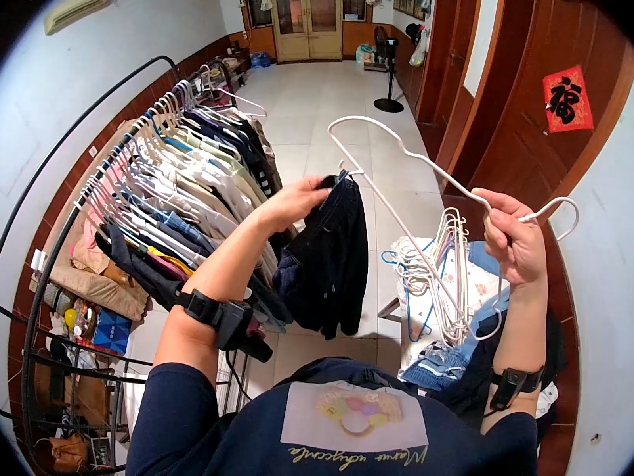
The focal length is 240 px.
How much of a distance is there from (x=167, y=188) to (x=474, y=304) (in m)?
0.97

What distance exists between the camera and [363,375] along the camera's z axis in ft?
1.17

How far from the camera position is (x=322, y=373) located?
379 mm

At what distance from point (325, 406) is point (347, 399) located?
0.104 feet

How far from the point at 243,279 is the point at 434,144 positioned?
2285mm

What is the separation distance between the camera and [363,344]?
1.35m

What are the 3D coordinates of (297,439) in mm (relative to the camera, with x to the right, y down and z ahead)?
(-20, 183, 166)

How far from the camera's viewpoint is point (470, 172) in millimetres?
1748

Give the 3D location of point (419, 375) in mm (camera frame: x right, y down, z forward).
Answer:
(273, 364, 532)

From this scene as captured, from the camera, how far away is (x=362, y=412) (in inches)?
8.21

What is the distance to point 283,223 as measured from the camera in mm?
351

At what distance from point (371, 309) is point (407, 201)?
3.341 ft

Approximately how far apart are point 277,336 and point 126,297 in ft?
4.10

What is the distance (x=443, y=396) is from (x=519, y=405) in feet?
1.16

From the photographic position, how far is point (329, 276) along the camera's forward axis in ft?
1.49

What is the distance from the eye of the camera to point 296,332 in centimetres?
140.8

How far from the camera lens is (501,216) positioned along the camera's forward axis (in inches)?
8.56

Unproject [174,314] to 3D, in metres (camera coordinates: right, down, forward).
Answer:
(-0.187, 0.096, 0.268)
